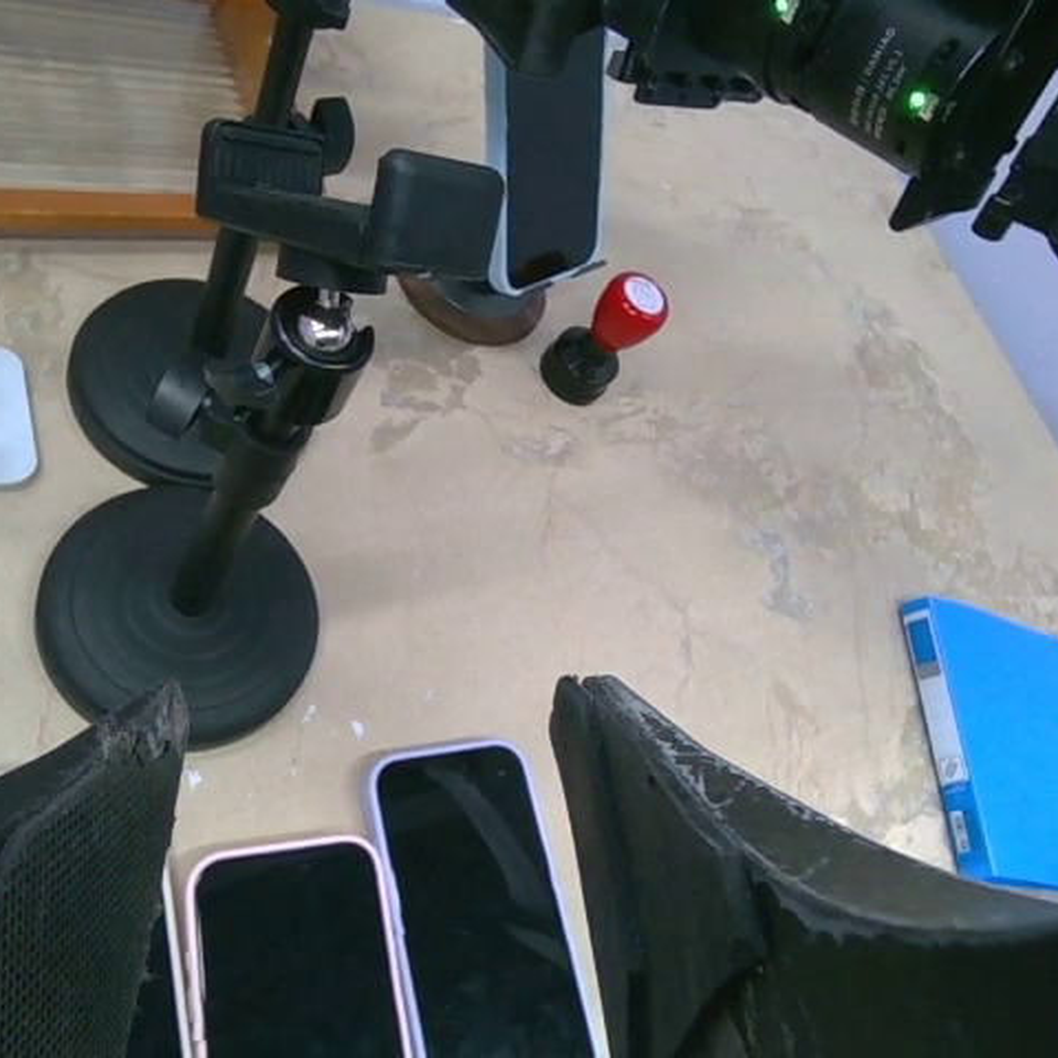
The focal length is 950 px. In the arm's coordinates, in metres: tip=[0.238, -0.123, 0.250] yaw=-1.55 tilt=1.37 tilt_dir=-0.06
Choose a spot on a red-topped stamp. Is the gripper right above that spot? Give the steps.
Red-topped stamp: at (611, 331)
Spot straight below the gripper: (167, 914)
Offset right in the image: about 0.177 m
Offset up in the image: about 0.286 m
Image right, in the arm's axes = (cos(yaw), sin(yaw)) = (cos(-1.55), sin(-1.55)) = (0.021, -1.000)
Image up, in the arm's axes = (-sin(yaw), cos(yaw)) = (1.000, 0.021)
Move = offset right * image right + offset up * image up = 0.177 * (0.021, -1.000) + 0.286 * (1.000, 0.021) = (0.290, -0.171) m
New position = tip + move = (0.238, -0.123) + (0.290, -0.171) = (0.528, -0.294) m
Distance to move = sqrt(0.290^2 + (-0.171)^2) = 0.337 m
Lined up (within 0.02 m)? 0.337 >= 0.02, so no
